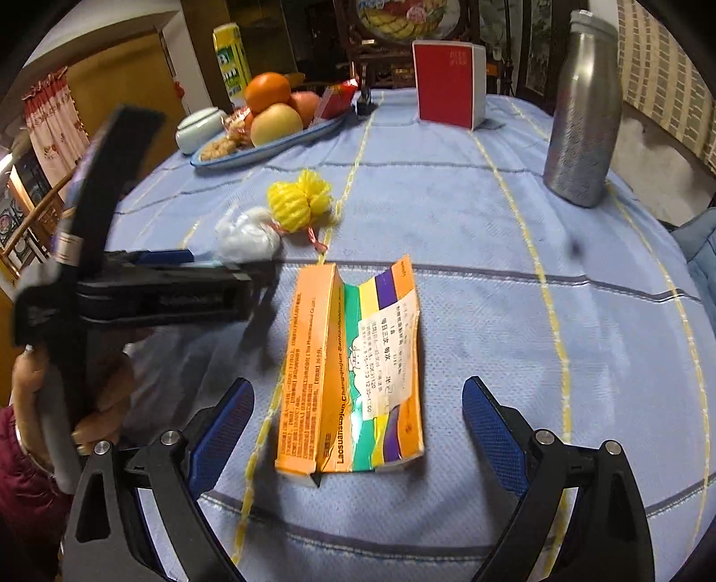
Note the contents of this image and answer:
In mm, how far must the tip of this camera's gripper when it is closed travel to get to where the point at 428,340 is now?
44

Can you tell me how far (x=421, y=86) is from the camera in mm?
319

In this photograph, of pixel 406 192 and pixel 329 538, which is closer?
pixel 329 538

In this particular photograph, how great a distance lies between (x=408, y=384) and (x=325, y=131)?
1.317ft

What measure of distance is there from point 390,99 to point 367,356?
0.615m

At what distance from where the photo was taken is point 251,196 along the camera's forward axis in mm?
273

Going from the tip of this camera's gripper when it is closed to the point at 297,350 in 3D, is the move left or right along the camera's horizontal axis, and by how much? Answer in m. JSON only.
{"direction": "left", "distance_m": 0.030}

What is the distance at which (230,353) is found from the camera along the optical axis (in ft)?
0.523

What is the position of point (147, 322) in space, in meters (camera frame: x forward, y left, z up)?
(0.087, 0.086, -0.007)

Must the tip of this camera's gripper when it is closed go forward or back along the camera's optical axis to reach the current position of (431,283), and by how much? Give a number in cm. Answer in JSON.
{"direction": "forward", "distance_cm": 4.1}

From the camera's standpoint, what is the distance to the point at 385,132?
0.350m

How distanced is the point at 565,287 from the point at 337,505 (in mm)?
192

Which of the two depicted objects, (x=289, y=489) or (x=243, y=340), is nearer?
(x=289, y=489)

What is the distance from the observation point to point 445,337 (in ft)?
0.481

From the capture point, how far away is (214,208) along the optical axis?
276 millimetres

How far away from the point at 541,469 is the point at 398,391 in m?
0.067

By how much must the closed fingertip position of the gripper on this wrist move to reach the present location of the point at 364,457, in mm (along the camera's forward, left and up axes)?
(-19, -1, -32)

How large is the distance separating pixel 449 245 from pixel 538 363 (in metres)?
0.104

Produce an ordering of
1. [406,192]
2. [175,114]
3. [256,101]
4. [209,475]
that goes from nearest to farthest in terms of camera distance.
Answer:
1. [209,475]
2. [406,192]
3. [256,101]
4. [175,114]

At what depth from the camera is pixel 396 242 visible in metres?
0.197

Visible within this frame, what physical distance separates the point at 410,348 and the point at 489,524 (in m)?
0.094

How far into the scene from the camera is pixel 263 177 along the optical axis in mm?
293

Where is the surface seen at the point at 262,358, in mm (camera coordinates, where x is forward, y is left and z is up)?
(154, 57, -32)

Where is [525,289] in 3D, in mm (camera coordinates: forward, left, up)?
(156, -109, 10)

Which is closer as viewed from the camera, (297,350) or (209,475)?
(209,475)

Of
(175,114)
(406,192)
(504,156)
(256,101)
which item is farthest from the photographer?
(175,114)

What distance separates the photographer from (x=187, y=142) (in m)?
0.459
